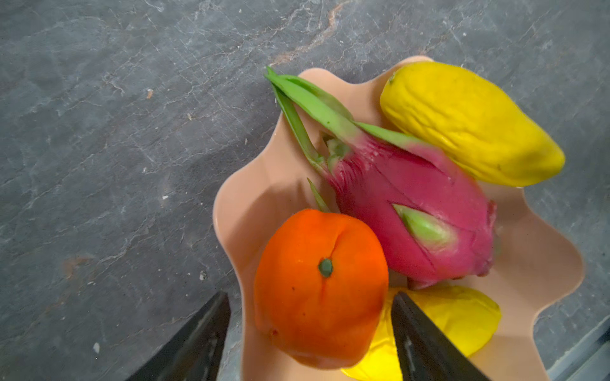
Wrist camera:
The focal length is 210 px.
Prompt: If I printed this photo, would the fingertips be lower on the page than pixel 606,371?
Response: No.

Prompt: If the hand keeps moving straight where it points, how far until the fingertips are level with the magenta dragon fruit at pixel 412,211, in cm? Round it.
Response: Close to 4 cm.

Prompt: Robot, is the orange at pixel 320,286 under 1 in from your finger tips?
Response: Yes.

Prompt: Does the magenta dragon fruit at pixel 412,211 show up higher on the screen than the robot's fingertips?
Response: Yes.

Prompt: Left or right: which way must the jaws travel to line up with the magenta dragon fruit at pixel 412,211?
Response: I'd say right.

